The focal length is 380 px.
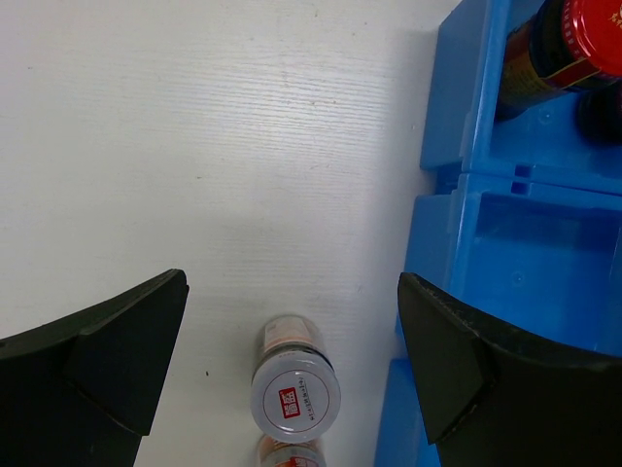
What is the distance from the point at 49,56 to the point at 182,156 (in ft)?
0.426

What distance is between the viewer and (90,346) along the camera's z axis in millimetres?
86

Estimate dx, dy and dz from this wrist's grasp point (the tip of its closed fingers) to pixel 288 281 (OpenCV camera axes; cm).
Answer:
(-0.8, 2.3, 19.0)

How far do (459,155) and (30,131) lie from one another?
0.332 meters

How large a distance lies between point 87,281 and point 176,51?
208mm

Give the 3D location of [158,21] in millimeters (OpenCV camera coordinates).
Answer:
(-118, -176, 309)

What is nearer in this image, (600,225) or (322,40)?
(322,40)

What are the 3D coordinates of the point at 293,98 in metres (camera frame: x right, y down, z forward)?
(-0.009, -0.118, 0.324)

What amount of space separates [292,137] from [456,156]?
13.5 centimetres

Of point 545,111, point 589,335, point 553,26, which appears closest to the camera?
point 553,26

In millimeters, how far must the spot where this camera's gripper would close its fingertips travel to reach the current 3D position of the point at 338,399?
142

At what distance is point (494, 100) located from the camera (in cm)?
22.8

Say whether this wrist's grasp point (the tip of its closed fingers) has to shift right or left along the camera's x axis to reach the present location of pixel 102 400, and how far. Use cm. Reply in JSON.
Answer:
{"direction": "left", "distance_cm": 4.3}

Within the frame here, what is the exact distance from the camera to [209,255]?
1.086 feet

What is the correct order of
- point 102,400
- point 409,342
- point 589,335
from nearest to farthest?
point 102,400, point 409,342, point 589,335

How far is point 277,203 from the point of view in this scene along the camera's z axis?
0.332 metres

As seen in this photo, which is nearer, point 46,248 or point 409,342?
point 409,342

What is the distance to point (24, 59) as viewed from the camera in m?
0.303

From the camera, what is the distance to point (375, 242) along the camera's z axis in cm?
34.3

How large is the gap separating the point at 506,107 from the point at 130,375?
318mm

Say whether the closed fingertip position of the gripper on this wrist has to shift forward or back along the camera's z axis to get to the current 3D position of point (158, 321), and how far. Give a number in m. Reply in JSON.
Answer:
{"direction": "back", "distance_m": 0.025}

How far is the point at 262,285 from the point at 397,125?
18.4 centimetres

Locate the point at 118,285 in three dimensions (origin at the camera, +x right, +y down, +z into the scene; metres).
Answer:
(-0.160, 0.042, 0.327)

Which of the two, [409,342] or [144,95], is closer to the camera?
[409,342]

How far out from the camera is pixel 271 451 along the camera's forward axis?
1.038 ft

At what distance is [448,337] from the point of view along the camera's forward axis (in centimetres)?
9.7

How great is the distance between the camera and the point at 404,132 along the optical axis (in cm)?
33.6
